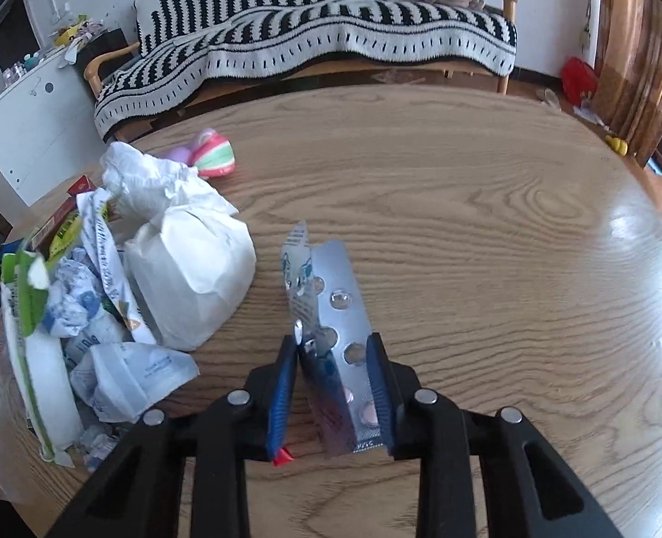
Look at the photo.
Between pixel [367, 393] and pixel [227, 302], the nearer to the camera turns out to be pixel [367, 393].
Seen from the camera, of pixel [235, 397] and pixel [436, 382] the further one is pixel [436, 382].
From the lens, pixel [372, 73] is about 1.333 meters away.
The z-distance from the camera to pixel [189, 388] is 0.133 meters.
In the real scene, pixel [189, 388] and pixel [367, 393] are separated by 0.099 meters, point to point.
From the viewpoint of this photo, pixel [495, 377] is 0.116 meters away.
